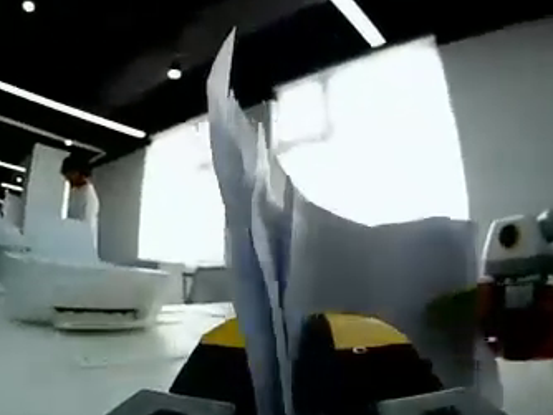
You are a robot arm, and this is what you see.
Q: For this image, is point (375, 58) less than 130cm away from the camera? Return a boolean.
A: False
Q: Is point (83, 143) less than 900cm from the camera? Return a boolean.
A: True
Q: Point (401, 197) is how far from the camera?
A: ~251cm.
